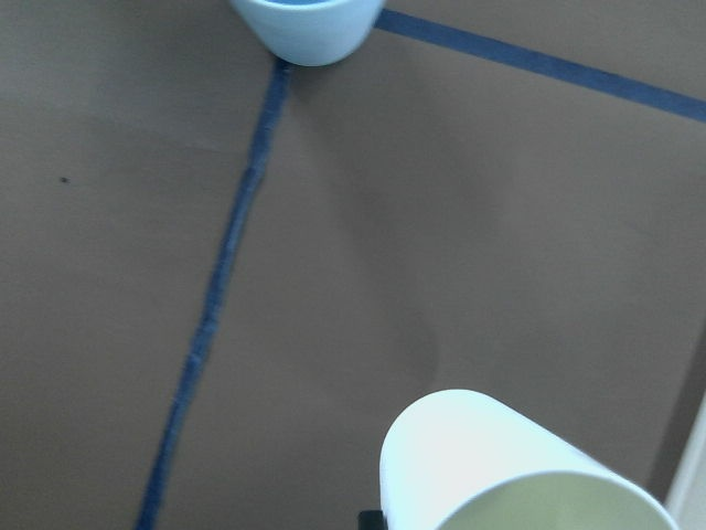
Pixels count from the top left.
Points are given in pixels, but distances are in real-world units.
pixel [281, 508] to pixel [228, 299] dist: 106 mm
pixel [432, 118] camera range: 248 mm
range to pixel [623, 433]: 257 mm
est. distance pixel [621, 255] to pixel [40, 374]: 290 mm
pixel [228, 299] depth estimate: 249 mm
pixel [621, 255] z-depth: 254 mm
